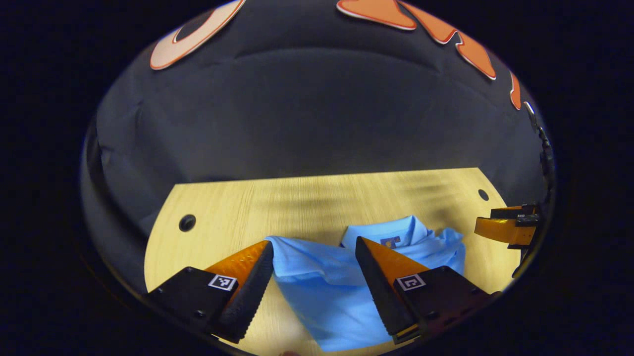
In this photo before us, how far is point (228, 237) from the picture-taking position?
287 millimetres

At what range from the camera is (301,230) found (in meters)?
0.309

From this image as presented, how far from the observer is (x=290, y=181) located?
409 mm

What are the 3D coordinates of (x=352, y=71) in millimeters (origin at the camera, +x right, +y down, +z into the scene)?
(54, -191, 178)

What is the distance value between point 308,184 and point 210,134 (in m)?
0.268

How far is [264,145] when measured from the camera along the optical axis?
0.297 m

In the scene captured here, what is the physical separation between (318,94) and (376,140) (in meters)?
0.170

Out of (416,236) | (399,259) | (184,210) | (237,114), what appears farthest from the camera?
(184,210)

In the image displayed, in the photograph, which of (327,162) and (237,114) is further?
(327,162)

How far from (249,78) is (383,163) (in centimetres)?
36.8

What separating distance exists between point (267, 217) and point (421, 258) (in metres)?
0.342

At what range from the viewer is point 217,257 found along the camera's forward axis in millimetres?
247

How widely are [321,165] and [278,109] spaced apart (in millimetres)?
186

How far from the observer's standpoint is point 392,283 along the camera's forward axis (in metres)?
0.062

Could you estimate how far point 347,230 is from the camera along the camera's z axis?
0.302 m

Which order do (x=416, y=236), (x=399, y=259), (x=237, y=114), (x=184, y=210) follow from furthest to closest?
(x=184, y=210), (x=416, y=236), (x=237, y=114), (x=399, y=259)

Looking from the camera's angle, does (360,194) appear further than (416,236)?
Yes

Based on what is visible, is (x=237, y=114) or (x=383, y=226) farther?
(x=383, y=226)

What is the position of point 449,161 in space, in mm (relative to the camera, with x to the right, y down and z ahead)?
(450, -83, 396)

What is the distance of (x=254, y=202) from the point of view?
1.191 ft

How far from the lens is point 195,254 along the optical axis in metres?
0.242

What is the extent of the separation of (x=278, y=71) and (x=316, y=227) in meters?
0.326

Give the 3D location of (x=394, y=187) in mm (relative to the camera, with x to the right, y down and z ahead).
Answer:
(209, 13, 392)
